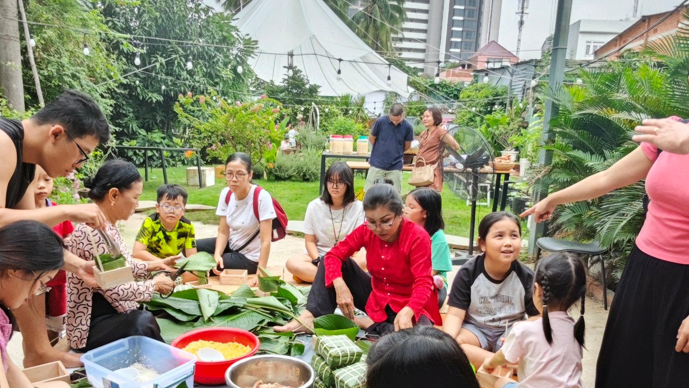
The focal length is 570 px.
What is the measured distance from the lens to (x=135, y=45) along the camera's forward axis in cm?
1320

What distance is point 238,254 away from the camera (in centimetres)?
445

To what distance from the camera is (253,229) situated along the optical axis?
14.8ft

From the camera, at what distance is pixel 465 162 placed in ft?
21.5

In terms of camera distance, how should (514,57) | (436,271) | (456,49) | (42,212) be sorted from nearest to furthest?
(42,212), (436,271), (514,57), (456,49)

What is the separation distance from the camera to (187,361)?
235 centimetres

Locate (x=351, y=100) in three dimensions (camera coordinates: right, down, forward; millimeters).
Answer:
(194, -3027, 19537)

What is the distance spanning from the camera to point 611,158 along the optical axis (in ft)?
18.8

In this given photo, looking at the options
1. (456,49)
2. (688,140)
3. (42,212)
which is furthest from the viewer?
(456,49)

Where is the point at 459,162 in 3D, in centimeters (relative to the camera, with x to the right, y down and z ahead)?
(143, -37, 736)

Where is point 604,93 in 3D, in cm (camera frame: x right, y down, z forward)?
(251, -95, 586)

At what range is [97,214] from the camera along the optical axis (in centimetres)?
230

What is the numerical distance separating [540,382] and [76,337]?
2.21 metres

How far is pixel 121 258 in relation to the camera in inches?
108

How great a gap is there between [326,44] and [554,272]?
49.0 feet

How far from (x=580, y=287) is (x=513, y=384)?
0.54m

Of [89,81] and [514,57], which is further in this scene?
[514,57]

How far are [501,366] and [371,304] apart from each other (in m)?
0.91

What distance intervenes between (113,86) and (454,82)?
2028 centimetres

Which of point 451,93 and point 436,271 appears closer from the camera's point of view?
point 436,271

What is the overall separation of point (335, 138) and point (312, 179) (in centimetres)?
250

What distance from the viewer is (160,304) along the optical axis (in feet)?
10.8

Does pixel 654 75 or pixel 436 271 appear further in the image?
pixel 654 75
